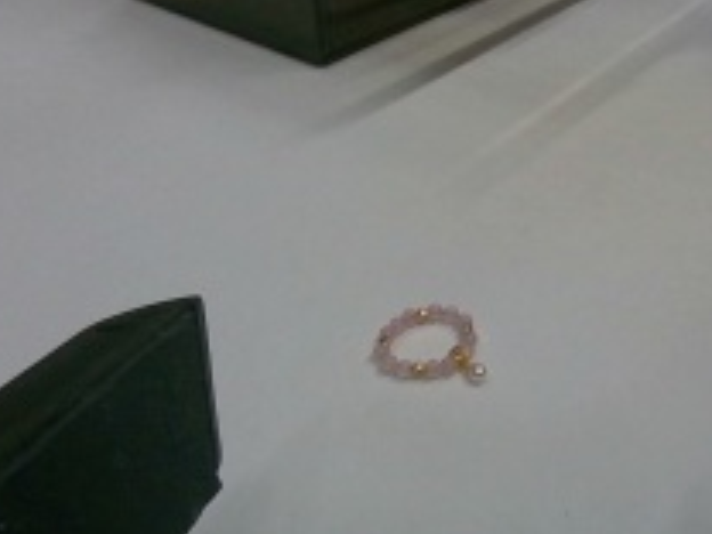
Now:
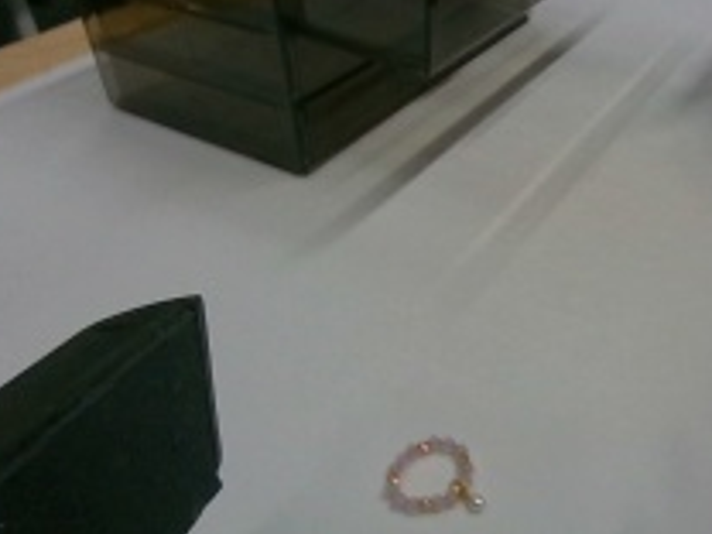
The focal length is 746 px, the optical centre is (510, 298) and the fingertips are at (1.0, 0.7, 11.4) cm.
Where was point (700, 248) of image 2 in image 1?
out of view
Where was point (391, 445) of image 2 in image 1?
[387, 309]
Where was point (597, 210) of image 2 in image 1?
[633, 118]
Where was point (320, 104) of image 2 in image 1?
out of view
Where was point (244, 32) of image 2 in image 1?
out of view
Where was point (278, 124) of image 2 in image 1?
[299, 8]
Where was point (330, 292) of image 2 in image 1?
[336, 169]
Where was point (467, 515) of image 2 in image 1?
[465, 383]
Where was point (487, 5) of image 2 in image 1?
out of view
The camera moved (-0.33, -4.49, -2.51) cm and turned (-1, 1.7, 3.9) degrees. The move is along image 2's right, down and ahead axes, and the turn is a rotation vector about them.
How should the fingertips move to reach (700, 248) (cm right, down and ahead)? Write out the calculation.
Match in image 1: out of view, so can't triangulate
Depth ≈ 32.4 cm
Right of the camera = (x - centre x) * depth / focal length = (700 - 510) * 32.4 / 746 = 8.3 cm
Down from the camera = (y - centre y) * depth / focal length = (248 - 298) * 32.4 / 746 = -2.2 cm
From the fingertips = (right, down, depth) - fingertips = (8.3, -2.2, 32.4) - (1.0, 0.7, 11.4) = (7.3, -2.9, 21.0) cm
Between the fingers? no
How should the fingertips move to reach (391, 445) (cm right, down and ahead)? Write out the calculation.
Match in image 1: (387, 309)
Lens distortion: small
Corrected for the turn = (387, 309) rotated by (1, -1.7, -3.9) degrees = (365, 305)
Disparity in y = 305 - 445 = -140 px
Pixels from centre = 305 - 298 = 7 px
Depth = (focal length * move down - pixels from centre * move ahead) / disparity = (746 * (-4.49) - 7 * (-2.51)) / (-140) = (-3349.54 - (-17.57)) / (-140) = -3331.97 / (-140) = 23.8 cm
Right of the camera = (x - centre x) * depth / focal length = (391 - 510) * 23.8 / 746 = -3.8 cm
Down from the camera = (y - centre y) * depth / focal length = (445 - 298) * 23.8 / 746 = 4.7 cm
From the fingertips = (right, down, depth) - fingertips = (-3.8, 4.7, 23.8) - (1.0, 0.7, 11.4) = (-4.8, 4.0, 12.4) cm
Between the fingers? no
